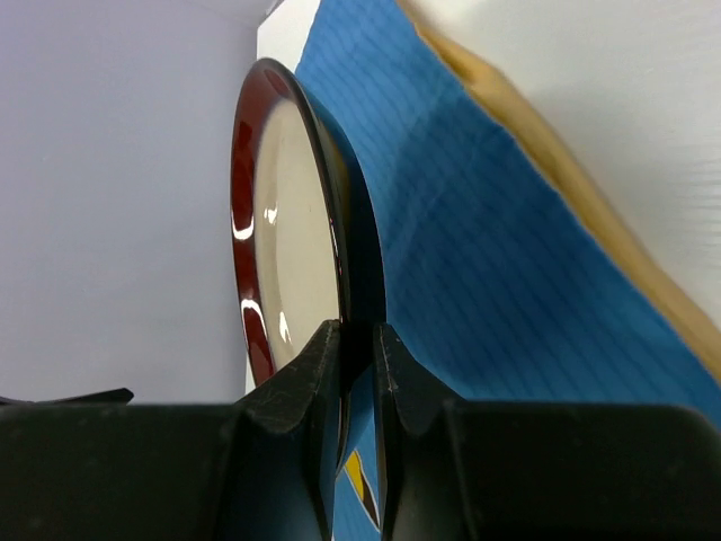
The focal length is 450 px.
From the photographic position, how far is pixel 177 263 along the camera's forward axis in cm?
65.6

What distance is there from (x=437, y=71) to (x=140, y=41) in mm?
507

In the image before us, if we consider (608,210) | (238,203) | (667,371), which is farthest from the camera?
(238,203)

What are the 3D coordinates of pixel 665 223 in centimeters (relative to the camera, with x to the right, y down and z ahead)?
(12.1, -1.8, 17.2)

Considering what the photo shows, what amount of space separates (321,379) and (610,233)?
0.155 m

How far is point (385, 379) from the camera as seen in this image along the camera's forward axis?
0.305 feet

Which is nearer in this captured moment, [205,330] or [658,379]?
[658,379]

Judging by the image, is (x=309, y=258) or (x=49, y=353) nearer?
(x=309, y=258)

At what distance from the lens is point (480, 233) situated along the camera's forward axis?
0.250 metres

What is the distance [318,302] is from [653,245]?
145 millimetres

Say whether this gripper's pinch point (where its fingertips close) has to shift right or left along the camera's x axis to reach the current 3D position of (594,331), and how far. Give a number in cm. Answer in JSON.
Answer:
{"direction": "right", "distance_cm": 10.3}

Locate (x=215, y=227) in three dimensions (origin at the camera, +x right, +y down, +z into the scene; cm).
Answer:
(-21.5, -6.4, 67.8)

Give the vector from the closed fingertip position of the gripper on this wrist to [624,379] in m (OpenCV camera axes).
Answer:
(0.109, 0.024, 0.030)

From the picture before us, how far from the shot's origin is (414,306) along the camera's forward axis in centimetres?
30.6

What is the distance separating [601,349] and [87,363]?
64.8 centimetres

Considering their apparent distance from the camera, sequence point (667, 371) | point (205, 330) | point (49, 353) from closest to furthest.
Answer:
point (667, 371) < point (49, 353) < point (205, 330)

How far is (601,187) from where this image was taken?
7.68 inches

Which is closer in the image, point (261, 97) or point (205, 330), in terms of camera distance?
point (261, 97)

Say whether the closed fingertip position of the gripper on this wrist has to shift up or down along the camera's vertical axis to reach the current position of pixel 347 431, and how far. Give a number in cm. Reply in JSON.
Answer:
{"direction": "down", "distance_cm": 2.7}

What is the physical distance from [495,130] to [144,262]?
21.77 inches

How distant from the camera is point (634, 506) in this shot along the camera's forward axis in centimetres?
2.9

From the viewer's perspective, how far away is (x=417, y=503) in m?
0.056

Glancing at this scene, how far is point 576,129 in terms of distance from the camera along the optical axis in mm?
206

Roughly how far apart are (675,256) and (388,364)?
13.7 cm

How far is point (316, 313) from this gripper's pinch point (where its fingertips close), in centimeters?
7.3

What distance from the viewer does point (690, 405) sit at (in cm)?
15.8

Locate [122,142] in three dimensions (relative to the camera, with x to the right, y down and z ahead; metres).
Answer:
(-0.320, -0.172, 0.601)
